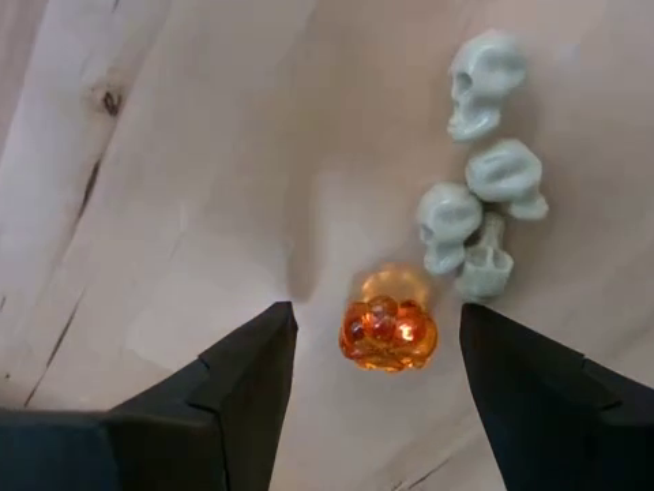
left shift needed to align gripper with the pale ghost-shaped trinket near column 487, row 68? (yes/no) No.
